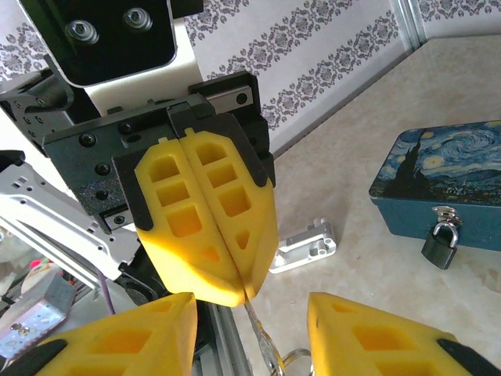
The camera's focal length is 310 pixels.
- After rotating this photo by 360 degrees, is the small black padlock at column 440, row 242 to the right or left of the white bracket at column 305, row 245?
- right
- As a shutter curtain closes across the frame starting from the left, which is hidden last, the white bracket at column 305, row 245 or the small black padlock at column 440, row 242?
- the small black padlock
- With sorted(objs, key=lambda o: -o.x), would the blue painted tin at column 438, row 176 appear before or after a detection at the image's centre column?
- before
